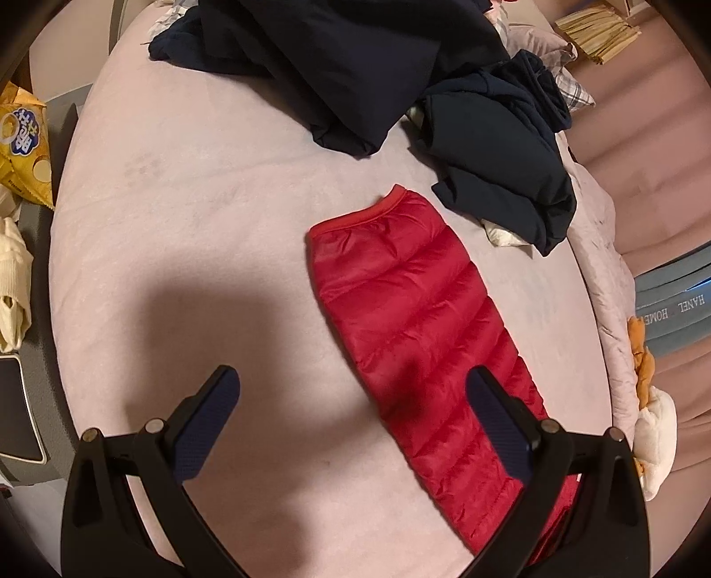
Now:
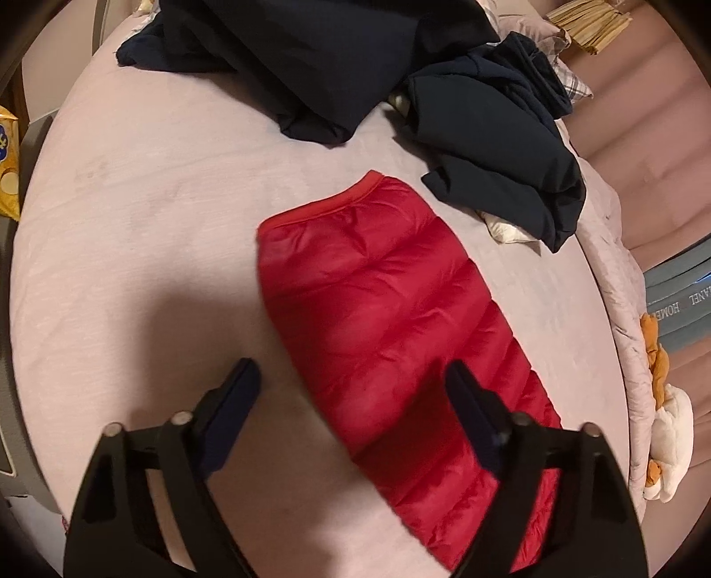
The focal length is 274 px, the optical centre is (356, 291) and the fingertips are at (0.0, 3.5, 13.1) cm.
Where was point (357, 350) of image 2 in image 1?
[389, 329]
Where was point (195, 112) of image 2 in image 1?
[237, 119]
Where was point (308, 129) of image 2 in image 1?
[339, 140]
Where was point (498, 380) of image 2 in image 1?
[490, 361]
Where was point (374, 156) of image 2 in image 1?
[393, 167]
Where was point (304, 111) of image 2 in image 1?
[336, 125]
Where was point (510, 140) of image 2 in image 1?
[511, 157]
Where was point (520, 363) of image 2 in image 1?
[509, 349]
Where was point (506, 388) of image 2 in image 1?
[496, 367]
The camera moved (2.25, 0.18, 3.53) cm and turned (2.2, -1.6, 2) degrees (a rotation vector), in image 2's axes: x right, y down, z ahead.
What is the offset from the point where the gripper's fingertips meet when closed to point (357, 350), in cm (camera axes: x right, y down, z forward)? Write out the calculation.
Same point in image 1: (389, 329)
Lens distortion: small
Corrected for the turn = (389, 329) rotated by (-2.2, 1.6, -2) degrees = (399, 339)
Parallax in x = 399 - 357 = 42 px
Pixels from centre = 399 - 356 = 43 px
Depth = (focal length * move right - pixels from centre * move ahead) / parallax = (274 * 2.25 - 43 * 3.53) / 42 = (616.5 - 151.79) / 42 = 464.71 / 42 = 11.1 cm
Right of the camera = (x - centre x) * depth / focal length = (357 - 356) * 11.1 / 274 = 0.0 cm
Down from the camera = (y - centre y) * depth / focal length = (350 - 291) * 11.1 / 274 = 2.4 cm
Offset = (right, down, depth) - fingertips = (0.0, 2.4, 11.1) - (0.0, 3.5, 13.1) = (0.0, -1.1, -2.0) cm
Would closing now pinch that exact spot? maybe
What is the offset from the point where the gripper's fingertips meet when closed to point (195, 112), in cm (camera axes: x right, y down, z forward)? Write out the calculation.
Same point in image 1: (237, 119)
Lens distortion: too large to triangulate
Estimated depth ~ 14.0 cm
Right of the camera ~ -11.6 cm
Down from the camera ~ -12.9 cm
Offset = (right, down, depth) - fingertips = (-11.6, -12.9, 14.0) - (0.0, 3.5, 13.1) = (-11.6, -16.4, 0.9) cm
Would closing now pinch that exact spot? no
